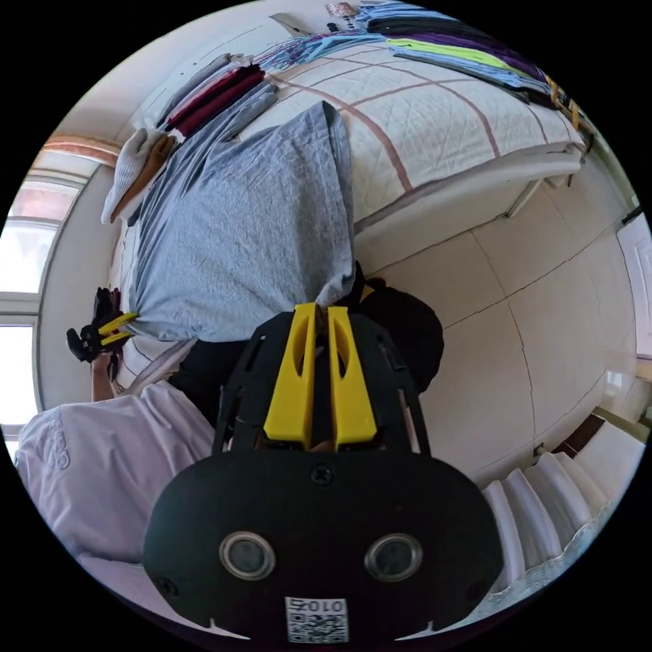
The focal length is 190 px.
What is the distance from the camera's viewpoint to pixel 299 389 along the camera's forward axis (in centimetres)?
7.3

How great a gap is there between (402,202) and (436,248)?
54.7 centimetres

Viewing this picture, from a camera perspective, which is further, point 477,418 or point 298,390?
point 477,418

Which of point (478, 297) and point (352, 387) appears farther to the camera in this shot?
point (478, 297)

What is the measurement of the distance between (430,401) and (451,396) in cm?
7.9

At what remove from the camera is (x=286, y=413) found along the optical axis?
0.213ft

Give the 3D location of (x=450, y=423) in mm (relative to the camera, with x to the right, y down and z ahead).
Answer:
(451, 330, 562)

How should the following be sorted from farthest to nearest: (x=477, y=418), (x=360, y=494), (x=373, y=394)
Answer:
(x=477, y=418)
(x=373, y=394)
(x=360, y=494)

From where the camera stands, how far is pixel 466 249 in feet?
1.955

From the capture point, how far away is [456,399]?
22.28 inches

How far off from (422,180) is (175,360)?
0.727m

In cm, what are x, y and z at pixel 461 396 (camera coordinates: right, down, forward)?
(48.3, 23.1, 56.0)

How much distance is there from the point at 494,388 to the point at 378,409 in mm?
754

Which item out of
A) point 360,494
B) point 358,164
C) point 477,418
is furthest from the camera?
point 477,418

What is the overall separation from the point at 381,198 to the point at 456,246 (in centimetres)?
61.1

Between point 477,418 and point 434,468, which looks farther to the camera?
point 477,418

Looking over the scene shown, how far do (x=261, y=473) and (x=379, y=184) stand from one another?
300mm

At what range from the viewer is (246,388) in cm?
7.2

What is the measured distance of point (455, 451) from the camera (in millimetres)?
535

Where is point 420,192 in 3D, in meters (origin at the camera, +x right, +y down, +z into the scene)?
(0.137, -0.202, 0.214)

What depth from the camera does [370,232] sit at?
0.270 metres

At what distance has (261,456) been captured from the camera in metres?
0.048

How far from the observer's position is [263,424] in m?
0.062
